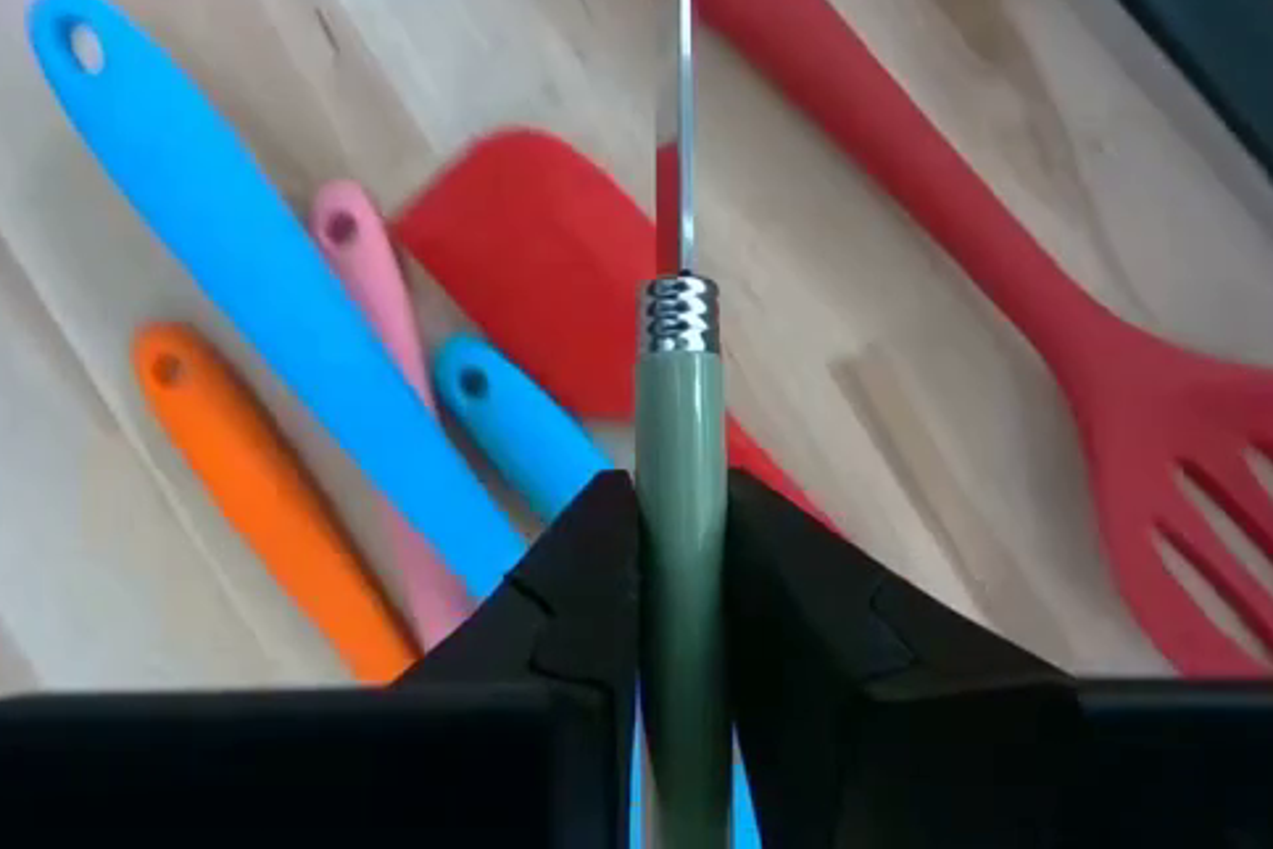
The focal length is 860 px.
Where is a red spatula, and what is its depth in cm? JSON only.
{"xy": [538, 217], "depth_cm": 16.8}
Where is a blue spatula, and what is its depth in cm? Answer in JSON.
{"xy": [249, 217], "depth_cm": 15.3}
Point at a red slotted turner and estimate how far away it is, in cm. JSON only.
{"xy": [1247, 465], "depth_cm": 15.9}
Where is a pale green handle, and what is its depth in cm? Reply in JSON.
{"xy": [681, 415], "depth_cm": 9.1}
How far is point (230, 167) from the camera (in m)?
0.154
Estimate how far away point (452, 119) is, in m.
0.173
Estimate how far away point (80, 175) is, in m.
0.177
